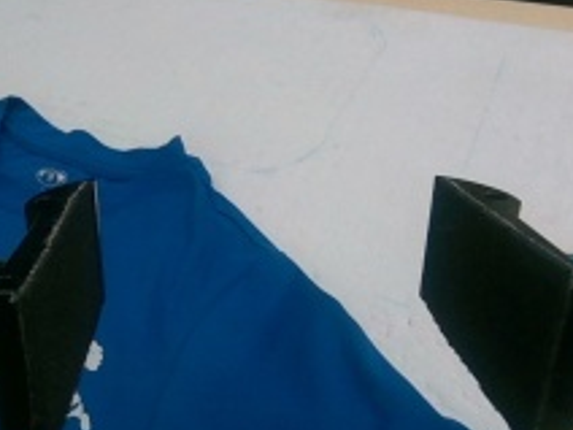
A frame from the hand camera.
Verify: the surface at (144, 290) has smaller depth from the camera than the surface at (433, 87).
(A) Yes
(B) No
(A) Yes
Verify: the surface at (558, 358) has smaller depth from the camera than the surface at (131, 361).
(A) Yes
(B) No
(A) Yes
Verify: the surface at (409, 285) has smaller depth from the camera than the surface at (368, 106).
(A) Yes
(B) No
(A) Yes
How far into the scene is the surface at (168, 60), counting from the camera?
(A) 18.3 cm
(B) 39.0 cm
(B) 39.0 cm
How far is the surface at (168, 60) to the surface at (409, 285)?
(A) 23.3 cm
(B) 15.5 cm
(A) 23.3 cm
